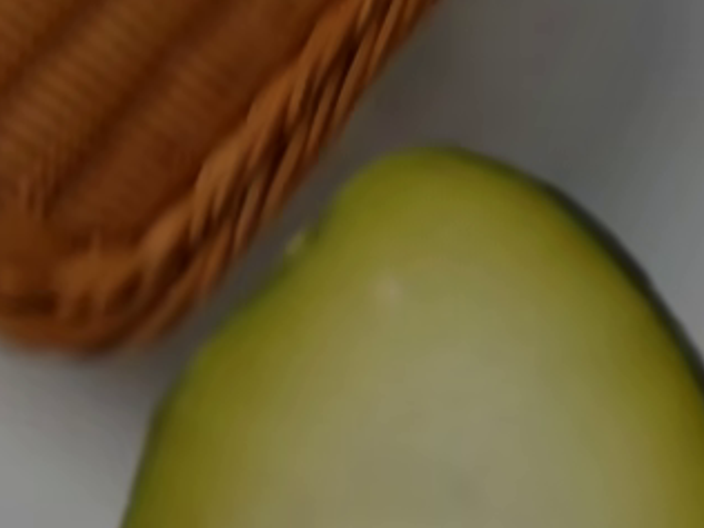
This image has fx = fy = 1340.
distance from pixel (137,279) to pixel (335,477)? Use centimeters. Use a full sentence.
The estimated distance from pixel (335,477) to pixel (137,279) is 20.7 centimetres.
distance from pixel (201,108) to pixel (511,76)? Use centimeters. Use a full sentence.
The estimated distance from pixel (511,76) to pixel (201,108) is 9.3 centimetres.
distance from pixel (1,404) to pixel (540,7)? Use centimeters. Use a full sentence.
The estimated distance from pixel (540,7) to pixel (1,404) is 19.2 centimetres.
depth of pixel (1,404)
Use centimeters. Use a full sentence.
In this image, the depth of pixel (1,404) is roughly 35.5 centimetres.
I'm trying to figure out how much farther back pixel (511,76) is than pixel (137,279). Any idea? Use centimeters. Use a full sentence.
The distance from the camera to pixel (511,76) exceeds that to pixel (137,279) by 9.3 centimetres.
